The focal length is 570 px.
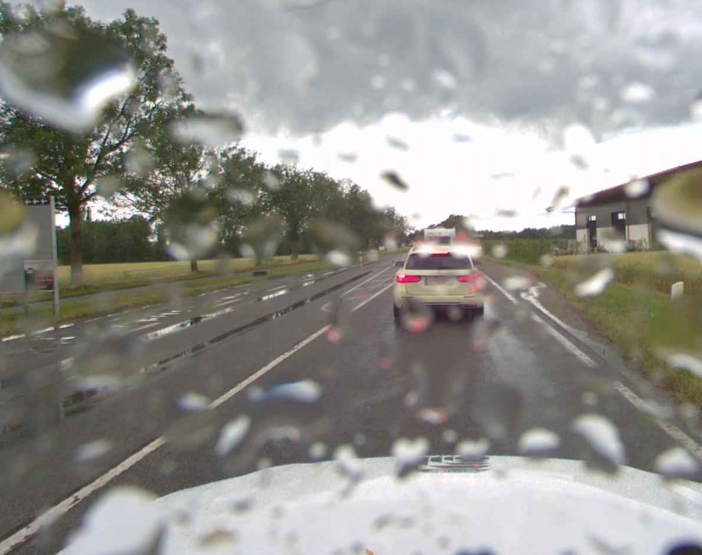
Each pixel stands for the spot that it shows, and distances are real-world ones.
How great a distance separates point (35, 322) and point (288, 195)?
40509 millimetres

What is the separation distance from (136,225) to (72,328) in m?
25.6

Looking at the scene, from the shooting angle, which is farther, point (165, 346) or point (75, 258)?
point (75, 258)

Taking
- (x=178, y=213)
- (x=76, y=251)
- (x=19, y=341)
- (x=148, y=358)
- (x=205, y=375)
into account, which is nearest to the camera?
(x=205, y=375)

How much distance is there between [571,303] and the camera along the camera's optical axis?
505 inches

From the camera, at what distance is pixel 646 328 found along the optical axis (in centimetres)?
784

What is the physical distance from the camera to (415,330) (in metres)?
10.3

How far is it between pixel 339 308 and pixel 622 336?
24.8 feet

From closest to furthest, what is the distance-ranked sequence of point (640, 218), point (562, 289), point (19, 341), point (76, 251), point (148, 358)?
1. point (148, 358)
2. point (19, 341)
3. point (562, 289)
4. point (76, 251)
5. point (640, 218)

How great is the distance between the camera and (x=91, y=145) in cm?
2622

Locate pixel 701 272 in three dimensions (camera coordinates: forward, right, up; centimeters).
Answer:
(1447, 968, 10)

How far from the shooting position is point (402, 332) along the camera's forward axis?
10476 mm

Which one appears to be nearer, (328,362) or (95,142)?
(328,362)

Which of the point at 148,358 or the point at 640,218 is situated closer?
the point at 148,358

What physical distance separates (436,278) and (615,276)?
15.0 m

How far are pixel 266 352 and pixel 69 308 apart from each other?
46.2 feet

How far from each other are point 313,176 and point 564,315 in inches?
2346

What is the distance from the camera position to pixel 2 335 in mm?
14539

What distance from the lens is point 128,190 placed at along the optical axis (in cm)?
3137

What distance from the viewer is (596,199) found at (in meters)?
68.3

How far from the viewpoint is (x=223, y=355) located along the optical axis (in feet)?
28.0

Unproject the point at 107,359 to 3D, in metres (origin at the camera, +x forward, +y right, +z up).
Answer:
(9.20, -3.50, -1.17)

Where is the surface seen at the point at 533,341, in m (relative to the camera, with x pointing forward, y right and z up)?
(8.41, 2.81, -0.96)
